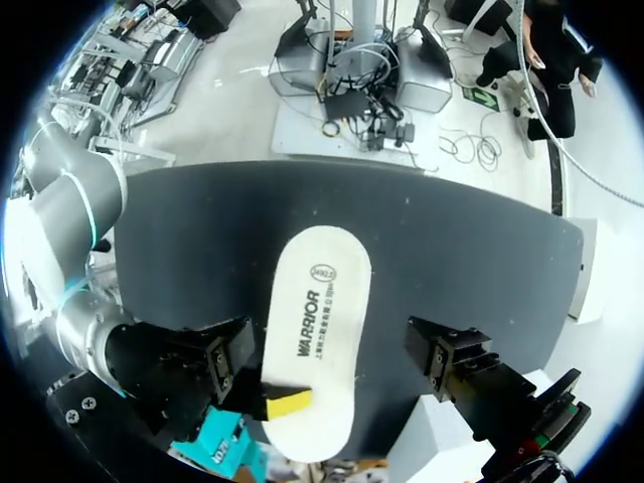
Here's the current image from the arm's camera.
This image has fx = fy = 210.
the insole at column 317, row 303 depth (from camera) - 5.6 in
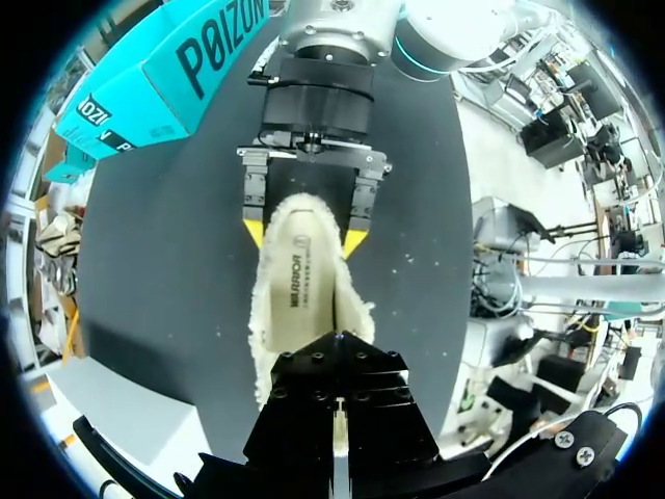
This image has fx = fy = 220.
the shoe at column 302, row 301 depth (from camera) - 8.4 in
